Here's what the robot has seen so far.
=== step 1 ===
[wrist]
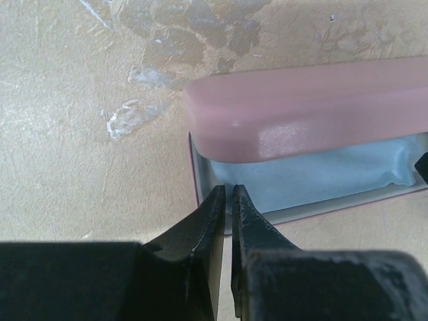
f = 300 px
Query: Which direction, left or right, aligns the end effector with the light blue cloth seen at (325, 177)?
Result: right
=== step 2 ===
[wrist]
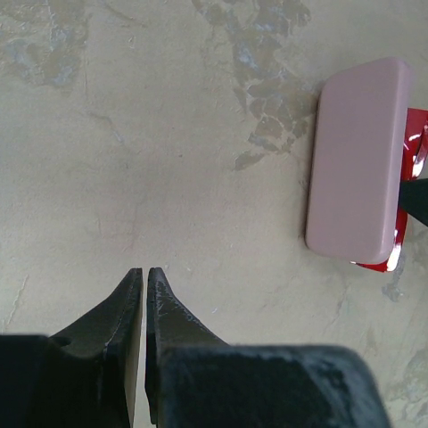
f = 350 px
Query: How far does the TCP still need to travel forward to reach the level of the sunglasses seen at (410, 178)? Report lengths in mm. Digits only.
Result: 136
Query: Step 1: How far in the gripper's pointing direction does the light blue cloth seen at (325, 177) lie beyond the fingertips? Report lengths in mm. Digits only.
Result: 21
